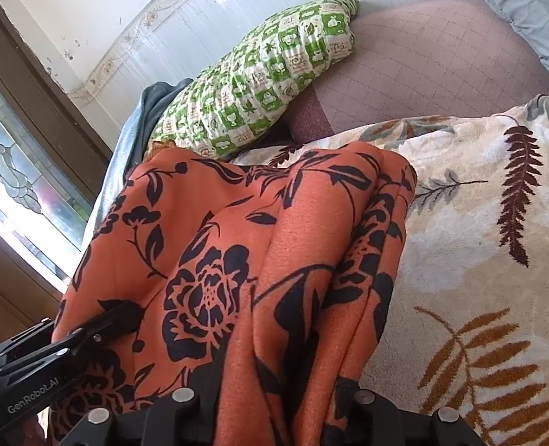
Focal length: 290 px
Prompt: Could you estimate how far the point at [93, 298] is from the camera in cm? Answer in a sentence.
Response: The point at [93, 298] lies at roughly 15.8 cm from the camera.

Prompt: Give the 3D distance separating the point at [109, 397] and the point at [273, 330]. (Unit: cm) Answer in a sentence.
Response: A straight line from the point at [109, 397] to the point at [273, 330] would be 14.2 cm long.

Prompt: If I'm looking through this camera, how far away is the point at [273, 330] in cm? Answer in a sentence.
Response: The point at [273, 330] lies at roughly 7.7 cm from the camera.

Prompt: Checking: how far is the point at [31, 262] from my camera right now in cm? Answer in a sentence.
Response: The range from the camera to the point at [31, 262] is 74.2 cm.

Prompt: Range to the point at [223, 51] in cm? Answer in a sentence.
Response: Along the camera's viewing axis, the point at [223, 51] is 77.6 cm out.

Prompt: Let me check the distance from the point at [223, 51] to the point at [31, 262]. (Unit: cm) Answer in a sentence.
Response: The direct distance between the point at [223, 51] and the point at [31, 262] works out to 96.7 cm.

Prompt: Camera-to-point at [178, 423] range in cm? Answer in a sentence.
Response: The distance between the lens and the point at [178, 423] is 6.0 cm.

